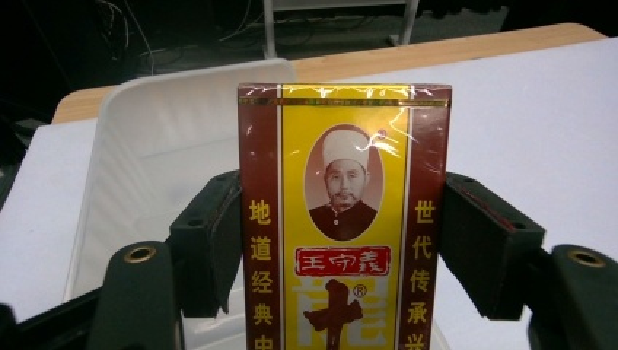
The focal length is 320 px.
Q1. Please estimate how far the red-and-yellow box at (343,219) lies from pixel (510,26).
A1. Approx. 53.1 in

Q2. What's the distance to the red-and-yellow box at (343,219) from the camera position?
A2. Approx. 3.5 in

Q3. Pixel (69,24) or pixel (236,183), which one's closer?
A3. Pixel (236,183)

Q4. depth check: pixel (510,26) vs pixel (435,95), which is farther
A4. Pixel (510,26)

